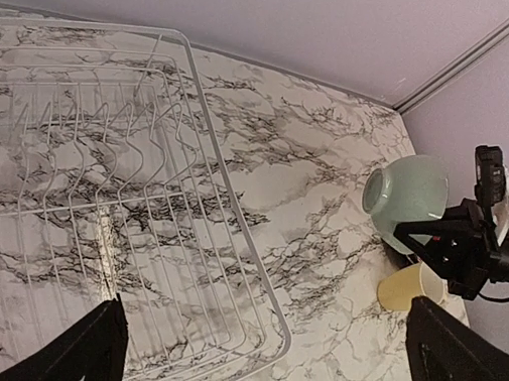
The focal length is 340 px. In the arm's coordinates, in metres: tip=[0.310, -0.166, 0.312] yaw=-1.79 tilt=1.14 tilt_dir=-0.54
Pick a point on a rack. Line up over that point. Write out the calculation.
Rack: at (82, 184)
Going straight down, the gripper lands at: (108, 332)
Gap right in the image ≈ -0.060 m
Gap up in the image ≈ 0.164 m
Image right, in the arm's axes = (cos(yaw), sin(yaw)) = (cos(-1.79), sin(-1.79)) = (-0.217, -0.976)
Image up, in the arm's axes = (-sin(yaw), cos(yaw)) = (0.976, -0.217)
Move = gap right × image right + gap up × image up = -0.060 × (-0.217, -0.976) + 0.164 × (0.976, -0.217) = (0.173, 0.023) m
Target = tip + move = (0.310, -0.166) + (0.173, 0.023) = (0.483, -0.143) m
Distance to move = √(0.173² + 0.023²) = 0.175 m
Lined up before moving (within 0.02 m)? 0.175 ≥ 0.02, so no
